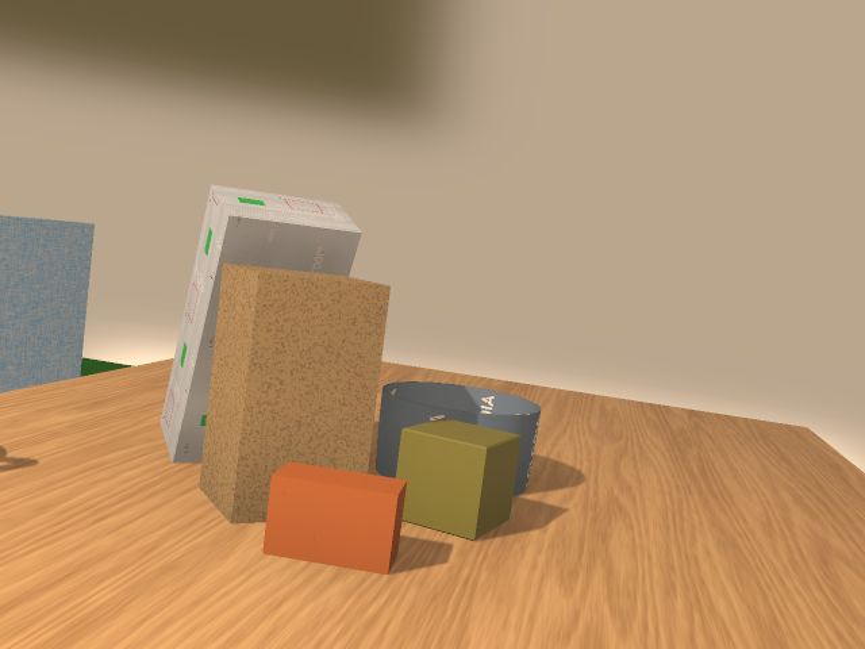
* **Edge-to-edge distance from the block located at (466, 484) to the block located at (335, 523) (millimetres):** 49 mm
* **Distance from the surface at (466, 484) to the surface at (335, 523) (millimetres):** 91 mm
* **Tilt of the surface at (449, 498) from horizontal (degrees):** 90 deg
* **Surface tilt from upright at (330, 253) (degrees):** 22 deg
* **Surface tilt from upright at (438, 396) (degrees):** 1 deg
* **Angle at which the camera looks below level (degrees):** 5 deg
